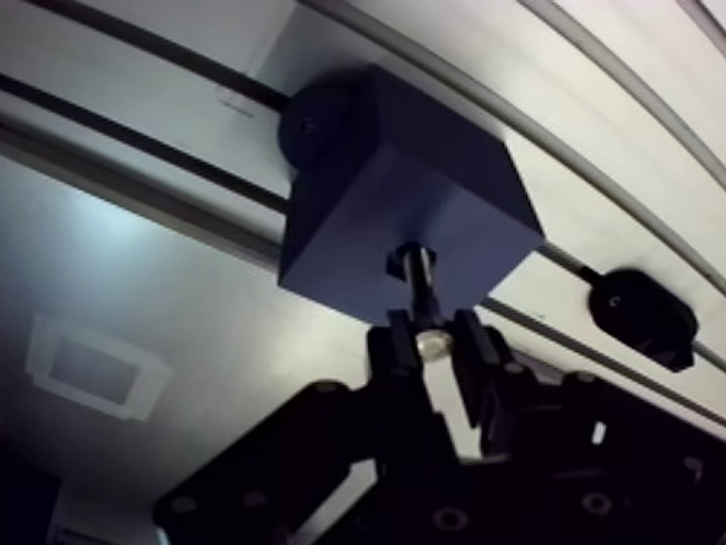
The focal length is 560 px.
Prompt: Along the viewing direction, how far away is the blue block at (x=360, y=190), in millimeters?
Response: About 185 mm.

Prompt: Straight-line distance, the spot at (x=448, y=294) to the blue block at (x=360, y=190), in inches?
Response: About 2.4 in.

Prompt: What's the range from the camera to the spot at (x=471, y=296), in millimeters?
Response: About 220 mm.

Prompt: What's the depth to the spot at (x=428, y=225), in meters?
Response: About 0.196 m.

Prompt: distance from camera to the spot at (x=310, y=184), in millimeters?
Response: About 230 mm.

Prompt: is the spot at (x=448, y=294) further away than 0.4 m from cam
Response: No.

